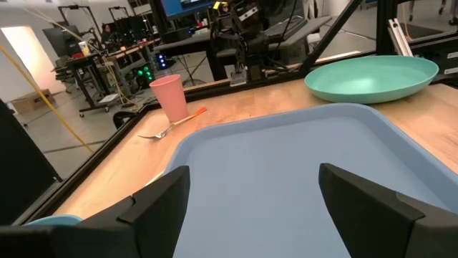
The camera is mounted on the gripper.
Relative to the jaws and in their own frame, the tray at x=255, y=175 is 2.5 cm to the right, 12.4 cm down and 20.6 cm forward.
